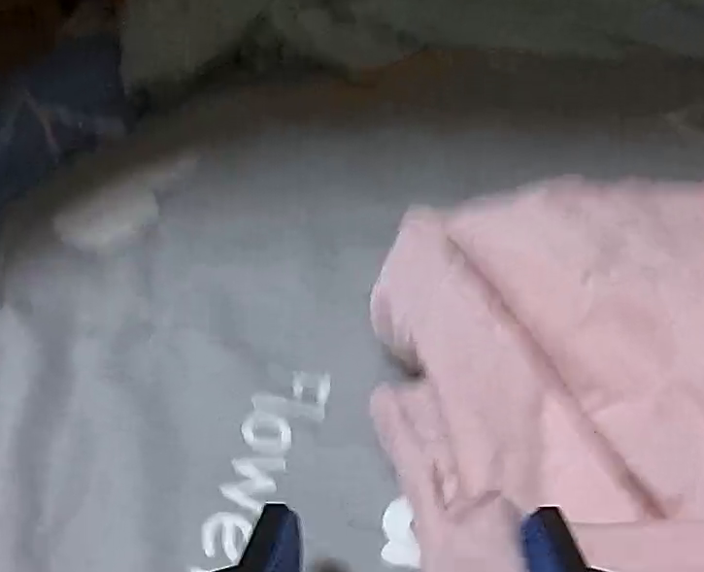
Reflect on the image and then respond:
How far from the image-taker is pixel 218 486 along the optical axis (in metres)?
0.170

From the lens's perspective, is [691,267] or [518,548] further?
[691,267]

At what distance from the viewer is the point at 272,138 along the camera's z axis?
423 millimetres

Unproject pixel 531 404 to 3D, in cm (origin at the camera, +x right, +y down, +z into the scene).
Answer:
(4.9, 3.2, 15.4)

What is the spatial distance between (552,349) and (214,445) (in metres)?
0.110

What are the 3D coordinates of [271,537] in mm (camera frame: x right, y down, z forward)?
(-16, 46, 102)

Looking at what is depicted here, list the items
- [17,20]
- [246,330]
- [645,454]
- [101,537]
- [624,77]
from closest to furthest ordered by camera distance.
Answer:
1. [645,454]
2. [101,537]
3. [246,330]
4. [624,77]
5. [17,20]

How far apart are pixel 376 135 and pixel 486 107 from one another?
0.085 meters

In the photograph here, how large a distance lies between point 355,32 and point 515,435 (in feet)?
1.600

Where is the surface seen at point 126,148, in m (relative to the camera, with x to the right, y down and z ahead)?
(-0.207, -0.131, 0.514)

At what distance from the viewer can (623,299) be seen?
0.571 feet

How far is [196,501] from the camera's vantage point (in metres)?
0.167

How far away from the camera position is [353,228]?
284mm

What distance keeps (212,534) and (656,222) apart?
0.202 meters

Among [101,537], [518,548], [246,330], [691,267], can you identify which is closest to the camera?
[518,548]

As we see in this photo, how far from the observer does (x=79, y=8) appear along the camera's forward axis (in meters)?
0.921

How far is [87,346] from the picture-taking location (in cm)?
25.2

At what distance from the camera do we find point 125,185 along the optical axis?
0.425 m

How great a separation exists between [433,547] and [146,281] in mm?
214

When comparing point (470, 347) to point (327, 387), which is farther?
point (327, 387)

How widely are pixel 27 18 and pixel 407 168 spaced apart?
865 mm

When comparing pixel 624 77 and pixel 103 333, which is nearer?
pixel 103 333

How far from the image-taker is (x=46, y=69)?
1.771ft
